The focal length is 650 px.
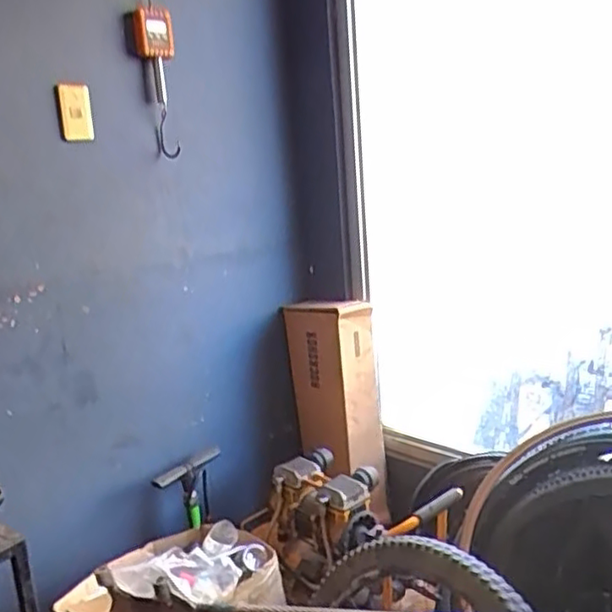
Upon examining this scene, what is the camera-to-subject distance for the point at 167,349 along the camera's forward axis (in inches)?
65.66

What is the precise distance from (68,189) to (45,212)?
0.077m

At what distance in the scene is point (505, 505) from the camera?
1.405 m

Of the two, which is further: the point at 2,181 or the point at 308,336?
the point at 308,336

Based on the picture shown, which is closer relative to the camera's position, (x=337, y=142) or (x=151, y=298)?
(x=151, y=298)

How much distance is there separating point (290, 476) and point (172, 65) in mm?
1035

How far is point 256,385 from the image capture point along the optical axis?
6.203 ft

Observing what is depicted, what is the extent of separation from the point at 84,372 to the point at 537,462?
1012 millimetres

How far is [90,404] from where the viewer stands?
148.9 cm

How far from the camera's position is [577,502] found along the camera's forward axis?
1.288 m

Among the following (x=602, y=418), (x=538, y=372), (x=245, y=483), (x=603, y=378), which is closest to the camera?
(x=602, y=418)

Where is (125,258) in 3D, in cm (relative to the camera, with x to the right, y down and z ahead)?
(-43.1, -11.4, 156.2)

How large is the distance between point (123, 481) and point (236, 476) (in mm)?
386

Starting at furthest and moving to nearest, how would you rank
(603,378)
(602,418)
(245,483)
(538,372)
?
(245,483) > (538,372) > (603,378) > (602,418)

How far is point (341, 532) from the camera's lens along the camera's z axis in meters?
1.517

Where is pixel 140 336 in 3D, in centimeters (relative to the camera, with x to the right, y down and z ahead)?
(-40.5, 7.6, 160.4)

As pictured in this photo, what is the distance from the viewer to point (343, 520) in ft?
5.018

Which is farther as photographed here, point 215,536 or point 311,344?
point 311,344

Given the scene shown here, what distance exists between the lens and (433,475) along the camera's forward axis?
1.736m

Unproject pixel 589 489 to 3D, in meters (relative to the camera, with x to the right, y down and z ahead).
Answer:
(0.551, 0.357, 1.271)

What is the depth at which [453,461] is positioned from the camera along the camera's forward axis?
1.688 metres

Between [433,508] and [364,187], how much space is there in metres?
0.925

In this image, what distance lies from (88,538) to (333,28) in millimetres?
1393
